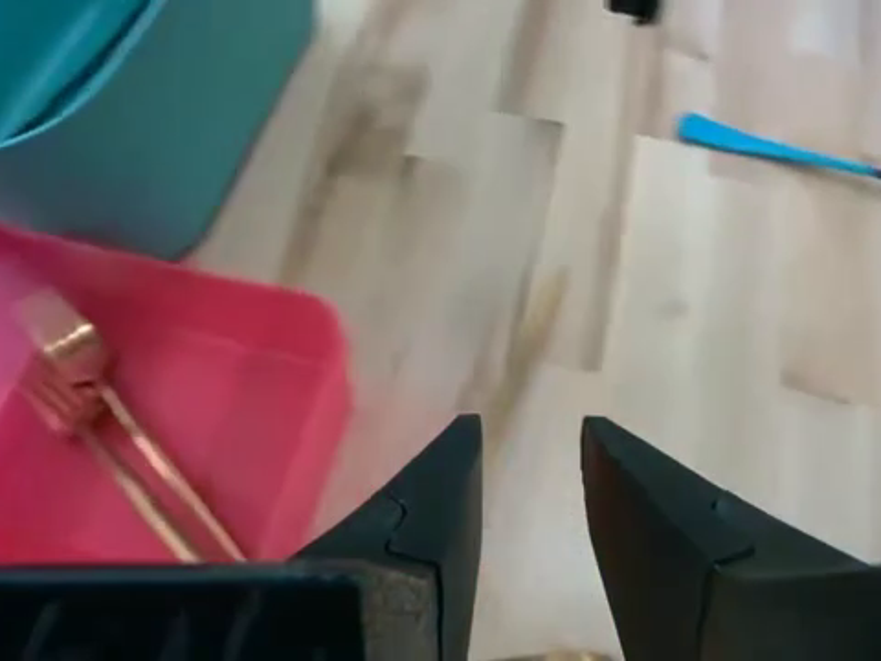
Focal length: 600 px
### Looking at this photo's reflection in a mirror, which side of the picture is the gold fork at (66, 338) on, right or left?
(A) right
(B) left
A

### Bucketing x into two bins where bin 0 is the left half, which does the part of the teal plastic bin at (112, 177) fall in, column 1 or column 0?
(A) column 1
(B) column 0
B

### Which way should I slide the picture under the crop box to centre the red plastic bin at (230, 347), left or right?
(A) right
(B) left
A

